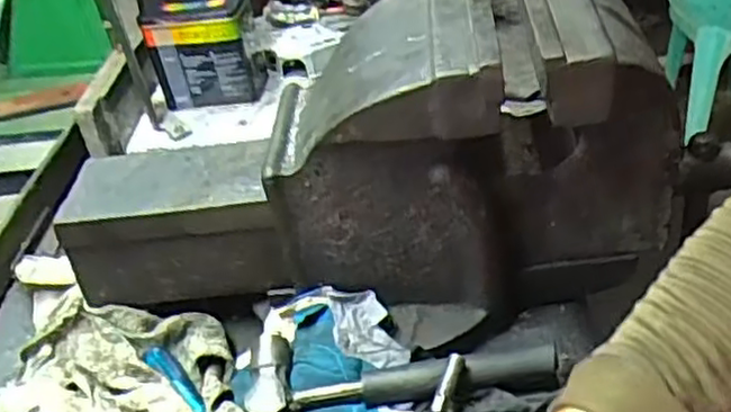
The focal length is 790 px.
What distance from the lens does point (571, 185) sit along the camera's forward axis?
0.626 m

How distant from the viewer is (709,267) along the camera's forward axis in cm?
30.3

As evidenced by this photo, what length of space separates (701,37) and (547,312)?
5.773 feet

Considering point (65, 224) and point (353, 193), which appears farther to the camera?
point (65, 224)

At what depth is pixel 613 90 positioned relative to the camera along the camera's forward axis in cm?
52.4

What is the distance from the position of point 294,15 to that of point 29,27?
17.74 inches

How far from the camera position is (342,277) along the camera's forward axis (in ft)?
2.215

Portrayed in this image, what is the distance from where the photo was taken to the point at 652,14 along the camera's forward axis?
8.945 ft

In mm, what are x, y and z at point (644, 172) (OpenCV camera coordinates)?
(226, -27, 622)

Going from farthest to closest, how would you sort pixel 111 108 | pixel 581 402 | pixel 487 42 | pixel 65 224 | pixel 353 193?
pixel 111 108
pixel 65 224
pixel 353 193
pixel 487 42
pixel 581 402

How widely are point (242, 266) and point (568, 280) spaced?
0.287 metres

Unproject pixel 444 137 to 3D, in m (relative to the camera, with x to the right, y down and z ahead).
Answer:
(0.057, -0.048, 0.557)

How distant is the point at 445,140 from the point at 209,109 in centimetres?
57.0

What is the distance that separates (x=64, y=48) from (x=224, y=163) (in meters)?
0.794

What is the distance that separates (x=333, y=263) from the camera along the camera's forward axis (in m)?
0.667

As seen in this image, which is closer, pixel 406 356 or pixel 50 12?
pixel 406 356

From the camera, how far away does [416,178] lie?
59.8 centimetres

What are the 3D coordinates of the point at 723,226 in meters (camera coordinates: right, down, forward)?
(0.147, 0.008, 0.312)

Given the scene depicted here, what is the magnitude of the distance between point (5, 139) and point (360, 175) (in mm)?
900

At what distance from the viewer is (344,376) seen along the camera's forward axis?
0.632 m

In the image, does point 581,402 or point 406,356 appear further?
point 406,356

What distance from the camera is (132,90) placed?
3.452 ft

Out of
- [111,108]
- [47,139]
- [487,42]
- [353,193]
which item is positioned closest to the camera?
[487,42]
